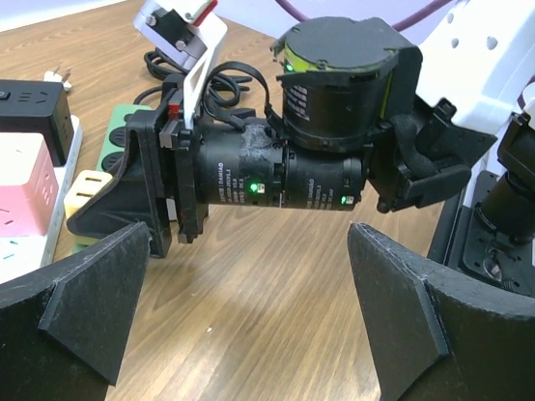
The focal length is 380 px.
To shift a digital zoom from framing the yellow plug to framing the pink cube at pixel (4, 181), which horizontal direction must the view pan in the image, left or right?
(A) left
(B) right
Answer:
(A) left
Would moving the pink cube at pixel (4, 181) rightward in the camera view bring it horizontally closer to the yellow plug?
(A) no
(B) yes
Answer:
(B) yes
